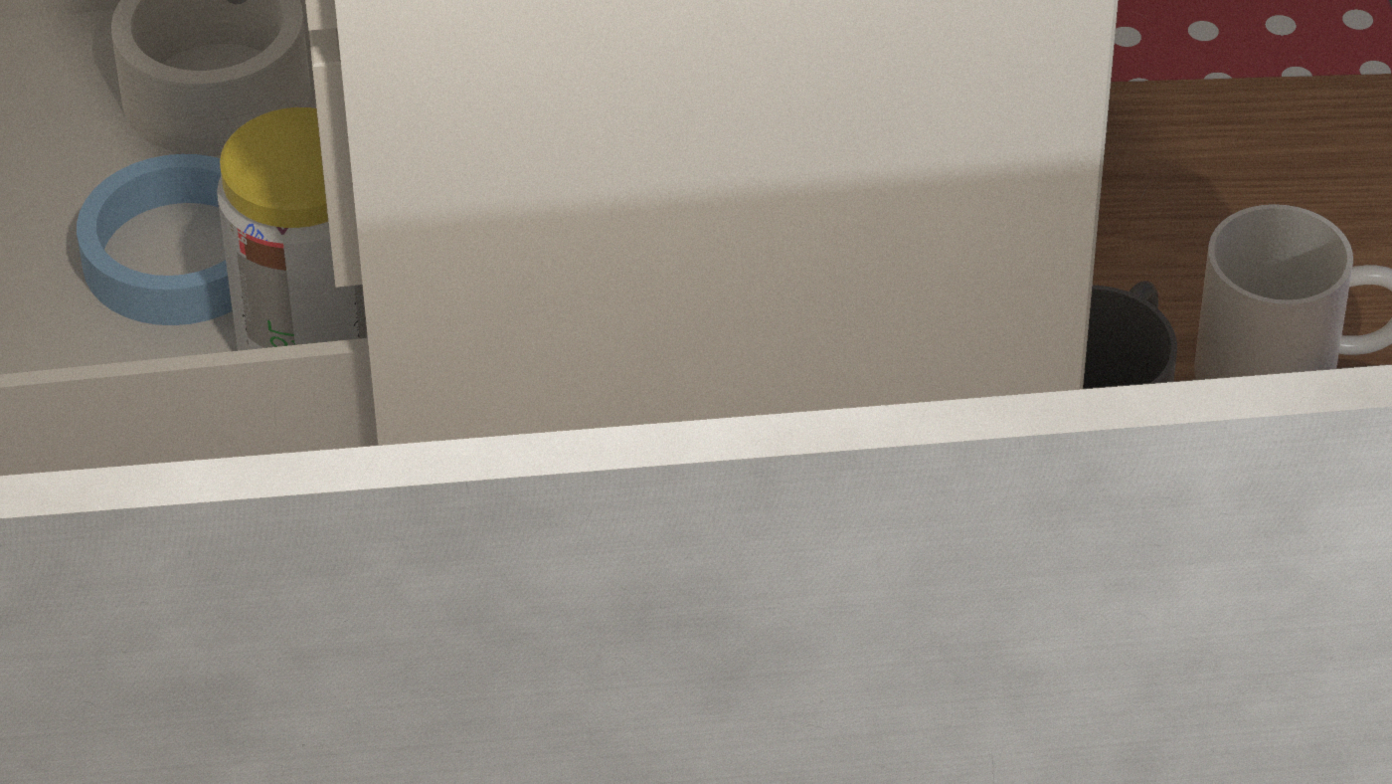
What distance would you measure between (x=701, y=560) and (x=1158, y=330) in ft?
2.08

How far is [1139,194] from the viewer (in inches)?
84.45

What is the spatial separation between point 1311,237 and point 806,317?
1.414 feet

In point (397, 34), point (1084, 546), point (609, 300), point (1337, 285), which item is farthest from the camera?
point (1337, 285)

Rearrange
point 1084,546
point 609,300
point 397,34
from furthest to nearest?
point 609,300, point 397,34, point 1084,546

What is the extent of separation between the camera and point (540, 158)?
159.6 cm

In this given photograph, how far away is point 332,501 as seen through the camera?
133.6cm

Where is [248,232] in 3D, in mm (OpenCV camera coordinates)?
(-202, -72, 1747)

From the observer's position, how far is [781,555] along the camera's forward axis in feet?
4.53

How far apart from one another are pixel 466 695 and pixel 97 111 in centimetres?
63.4

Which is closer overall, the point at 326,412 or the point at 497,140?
the point at 497,140

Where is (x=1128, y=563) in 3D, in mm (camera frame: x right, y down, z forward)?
(156, 62, 1402)

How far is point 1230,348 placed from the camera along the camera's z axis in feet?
6.55

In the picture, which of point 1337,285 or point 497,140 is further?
point 1337,285

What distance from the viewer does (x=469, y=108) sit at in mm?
1572

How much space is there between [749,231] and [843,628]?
0.28 m

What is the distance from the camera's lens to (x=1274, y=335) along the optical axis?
1977 millimetres

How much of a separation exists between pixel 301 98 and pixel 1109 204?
468mm

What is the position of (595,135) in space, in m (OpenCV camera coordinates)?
(-0.041, -0.105, 1.591)

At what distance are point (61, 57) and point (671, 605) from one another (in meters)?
0.72

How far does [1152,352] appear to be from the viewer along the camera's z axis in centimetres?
197.6

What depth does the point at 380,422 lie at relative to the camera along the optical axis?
1.69 m

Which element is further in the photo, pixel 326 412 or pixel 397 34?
pixel 326 412
